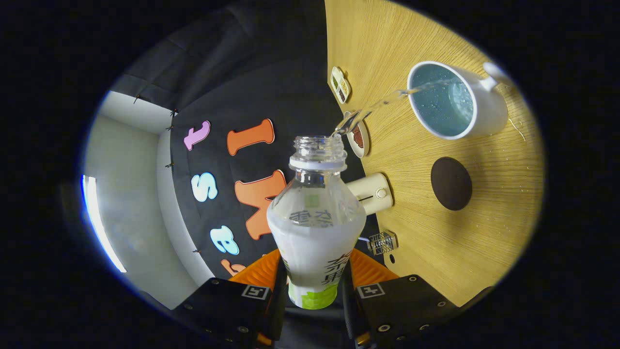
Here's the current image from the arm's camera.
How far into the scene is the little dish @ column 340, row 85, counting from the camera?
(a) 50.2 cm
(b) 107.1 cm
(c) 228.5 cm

a

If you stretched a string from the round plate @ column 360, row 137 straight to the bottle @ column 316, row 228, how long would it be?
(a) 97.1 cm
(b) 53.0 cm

b

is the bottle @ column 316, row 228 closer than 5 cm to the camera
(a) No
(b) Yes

a

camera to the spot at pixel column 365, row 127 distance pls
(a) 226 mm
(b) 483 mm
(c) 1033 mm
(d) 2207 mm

b

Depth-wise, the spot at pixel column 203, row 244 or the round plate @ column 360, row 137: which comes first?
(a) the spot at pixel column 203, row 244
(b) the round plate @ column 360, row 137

b

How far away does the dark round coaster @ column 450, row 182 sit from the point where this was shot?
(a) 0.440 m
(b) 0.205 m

b

